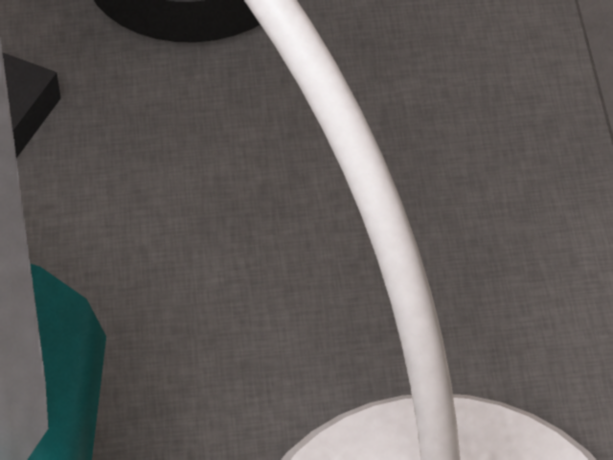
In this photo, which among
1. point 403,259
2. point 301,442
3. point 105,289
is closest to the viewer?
point 403,259

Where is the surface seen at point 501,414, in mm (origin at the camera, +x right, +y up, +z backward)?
(77, -73, -816)

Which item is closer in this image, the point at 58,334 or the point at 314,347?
the point at 58,334

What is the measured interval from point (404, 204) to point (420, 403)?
215 millimetres

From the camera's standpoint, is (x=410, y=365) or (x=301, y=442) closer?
(x=410, y=365)

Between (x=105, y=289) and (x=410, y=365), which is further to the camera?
(x=105, y=289)

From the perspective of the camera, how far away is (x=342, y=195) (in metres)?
0.908

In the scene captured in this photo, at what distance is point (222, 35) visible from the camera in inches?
37.78

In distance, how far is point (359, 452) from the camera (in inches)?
31.71

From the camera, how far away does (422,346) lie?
68.2 centimetres

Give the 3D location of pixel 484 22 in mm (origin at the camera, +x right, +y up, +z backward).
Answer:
(83, 97, -971)

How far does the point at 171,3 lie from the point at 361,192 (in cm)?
31.3

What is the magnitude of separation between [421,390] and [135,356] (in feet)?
0.639

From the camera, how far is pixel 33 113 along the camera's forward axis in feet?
3.028

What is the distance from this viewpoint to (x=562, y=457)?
803 millimetres

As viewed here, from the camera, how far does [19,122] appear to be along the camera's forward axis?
0.913 meters

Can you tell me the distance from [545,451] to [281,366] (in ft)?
0.386

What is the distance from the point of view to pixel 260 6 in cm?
63.9

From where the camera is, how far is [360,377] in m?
0.849

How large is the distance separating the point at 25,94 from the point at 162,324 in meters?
0.132

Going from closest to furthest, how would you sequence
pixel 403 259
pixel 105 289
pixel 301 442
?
pixel 403 259
pixel 301 442
pixel 105 289

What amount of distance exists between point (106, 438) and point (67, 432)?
7.11 inches

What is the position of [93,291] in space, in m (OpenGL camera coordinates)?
(-0.090, -0.026, -0.877)
